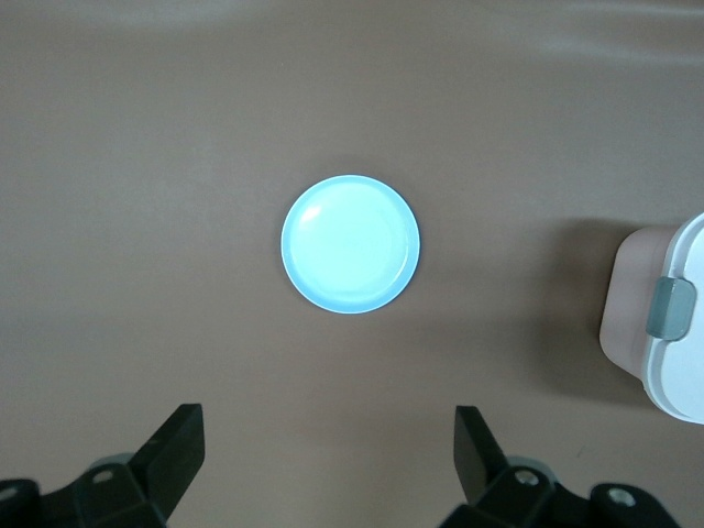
Relative to the camera, is the light blue plate located at [350, 244] nearer than the white lidded box located at [683, 329]?
No.
Tell me the distance from the viewpoint to the spot at pixel [274, 449]. Tell me briefly.
61.7 centimeters from the camera.
quick q: the spot at pixel [273, 395] under 100 centimeters from the cam?
Yes.
How far does the camera sit from the spot at pixel [646, 282]? Tell me briefly.
49.2 centimeters or so.
The spot at pixel [273, 199] is how far from the camera? Tell me briefly.
About 58.3 centimeters.
How far is the spot at pixel [625, 58] from me, looking through this camera? Answer in a sentence.
The spot at pixel [625, 58] sits about 56.8 centimeters away.
How far would I have to move to get from the white lidded box located at [683, 329] to the spot at pixel [274, 449] in a straight line? Tell me briefly.
Somewhere around 53.2 centimeters.
